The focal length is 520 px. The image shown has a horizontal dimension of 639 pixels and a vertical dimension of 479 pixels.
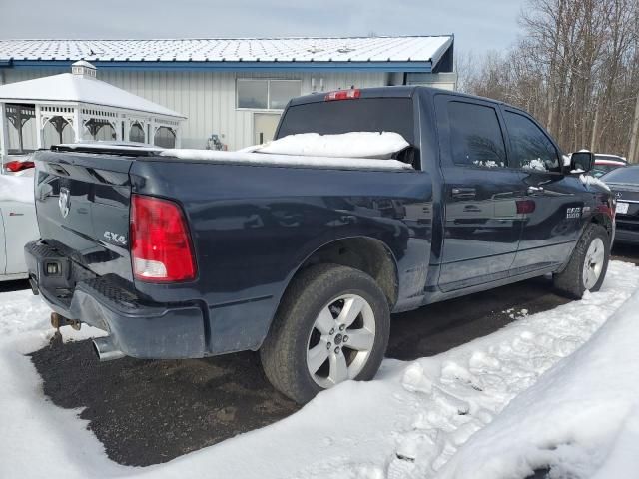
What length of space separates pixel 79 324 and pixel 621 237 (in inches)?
306

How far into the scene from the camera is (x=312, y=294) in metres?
2.66

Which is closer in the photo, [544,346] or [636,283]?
[544,346]

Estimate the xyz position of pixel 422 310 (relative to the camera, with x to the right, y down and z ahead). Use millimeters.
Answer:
(973, 672, 4867)

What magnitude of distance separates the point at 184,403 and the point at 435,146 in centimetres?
222

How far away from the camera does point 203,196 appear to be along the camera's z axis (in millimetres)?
2223

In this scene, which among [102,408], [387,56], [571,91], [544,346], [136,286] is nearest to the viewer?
[136,286]

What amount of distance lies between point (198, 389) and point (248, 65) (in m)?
13.4

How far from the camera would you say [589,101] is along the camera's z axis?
30766 mm

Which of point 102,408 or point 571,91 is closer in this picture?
point 102,408

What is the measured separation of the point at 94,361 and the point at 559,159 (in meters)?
4.26

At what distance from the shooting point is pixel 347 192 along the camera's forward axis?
9.12 ft

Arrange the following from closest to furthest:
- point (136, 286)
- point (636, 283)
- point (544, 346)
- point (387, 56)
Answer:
point (136, 286) < point (544, 346) < point (636, 283) < point (387, 56)

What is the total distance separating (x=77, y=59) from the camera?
15500mm

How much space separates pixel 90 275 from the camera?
2639 mm

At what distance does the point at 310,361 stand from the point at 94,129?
13.2m

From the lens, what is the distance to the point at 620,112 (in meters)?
34.5

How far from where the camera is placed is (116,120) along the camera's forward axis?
12.9m

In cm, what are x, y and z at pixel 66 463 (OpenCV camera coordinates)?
(-111, 99, 227)

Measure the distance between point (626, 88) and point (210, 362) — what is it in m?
36.8

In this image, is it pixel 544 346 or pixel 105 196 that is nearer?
pixel 105 196

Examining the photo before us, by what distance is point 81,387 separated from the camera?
3078 millimetres

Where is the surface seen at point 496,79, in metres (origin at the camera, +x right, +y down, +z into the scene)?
(16.77, -15.17, 48.91)
